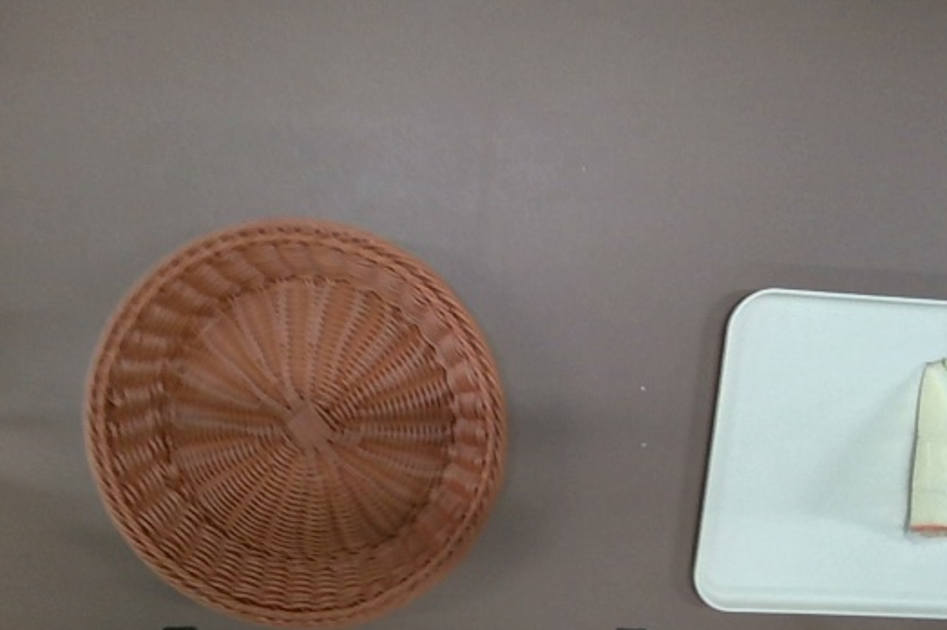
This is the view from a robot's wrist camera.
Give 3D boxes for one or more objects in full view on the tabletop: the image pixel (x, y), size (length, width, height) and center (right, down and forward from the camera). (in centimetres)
1. brown wicker basket: [296, 424]; [28.2, 28.1, 5.7]; [-12.4, 8.0, 51.1] cm

